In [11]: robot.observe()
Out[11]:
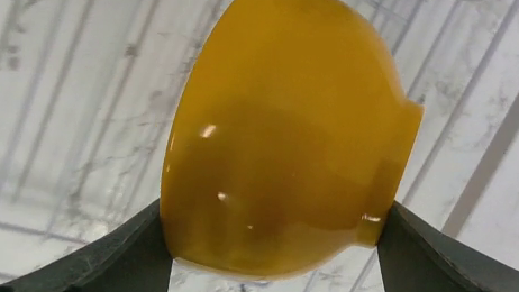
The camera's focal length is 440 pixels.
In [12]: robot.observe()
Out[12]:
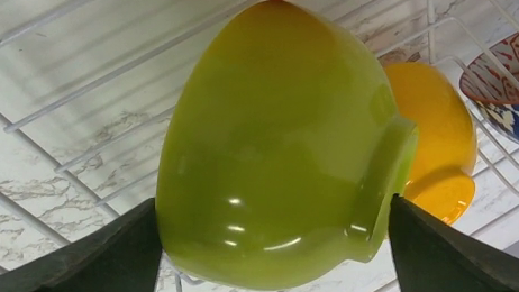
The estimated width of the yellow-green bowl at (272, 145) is 6.8 centimetres.
